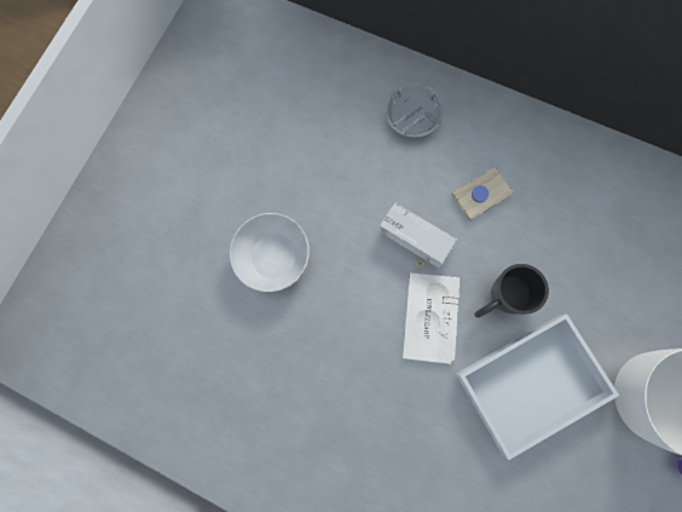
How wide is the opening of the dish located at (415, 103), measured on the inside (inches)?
3.5
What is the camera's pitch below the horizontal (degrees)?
80
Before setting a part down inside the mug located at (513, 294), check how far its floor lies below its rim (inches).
2.5
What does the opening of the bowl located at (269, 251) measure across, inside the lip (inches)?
4.7
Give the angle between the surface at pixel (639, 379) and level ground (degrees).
89
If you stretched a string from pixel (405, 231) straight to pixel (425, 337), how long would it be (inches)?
6.4
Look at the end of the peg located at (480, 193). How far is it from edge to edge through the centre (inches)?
1.0
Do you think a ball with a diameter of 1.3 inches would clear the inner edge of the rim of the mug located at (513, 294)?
Yes.
